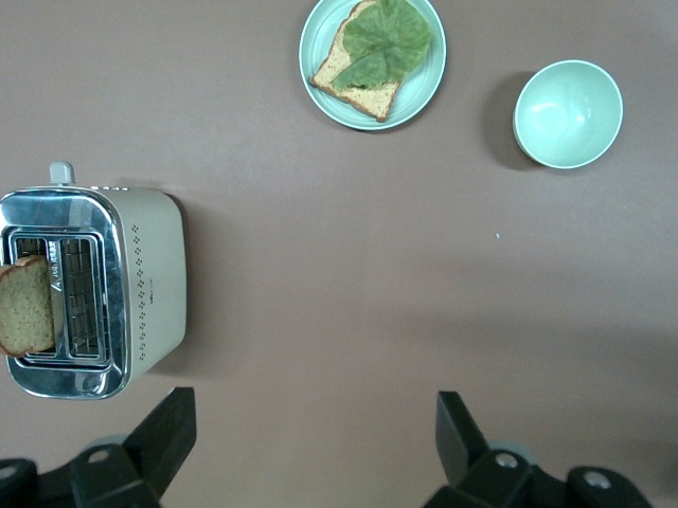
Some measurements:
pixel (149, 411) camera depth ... 67 cm.
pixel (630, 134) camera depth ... 57 cm.
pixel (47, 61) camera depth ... 60 cm.
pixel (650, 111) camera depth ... 57 cm.
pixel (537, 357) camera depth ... 63 cm.
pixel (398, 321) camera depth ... 63 cm.
